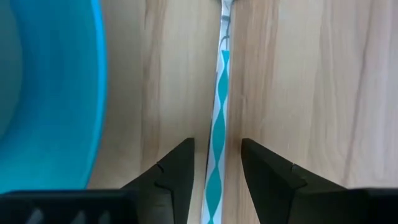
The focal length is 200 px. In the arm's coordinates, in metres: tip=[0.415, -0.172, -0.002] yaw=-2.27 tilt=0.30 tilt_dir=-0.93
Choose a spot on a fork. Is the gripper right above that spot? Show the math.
Fork: at (219, 124)
Spot straight below the gripper: (219, 148)
Error right in the image ≈ 0.000 m
Error up in the image ≈ 0.014 m
Image right, in the arm's axes = (cos(yaw), sin(yaw)) = (cos(-2.27), sin(-2.27)) = (-0.644, -0.765)
Image up, in the arm's axes = (-sin(yaw), cos(yaw)) = (0.765, -0.644)
Move = error right × image right + error up × image up = 0.000 × (-0.644, -0.765) + 0.014 × (0.765, -0.644) = (0.011, -0.009) m
New position = tip + move = (0.415, -0.172) + (0.011, -0.009) = (0.426, -0.181) m
Length of the move = √(0.011² + (-0.009)²) = 0.014 m
Lined up (within 0.02 m)? 0.014 < 0.02, so yes
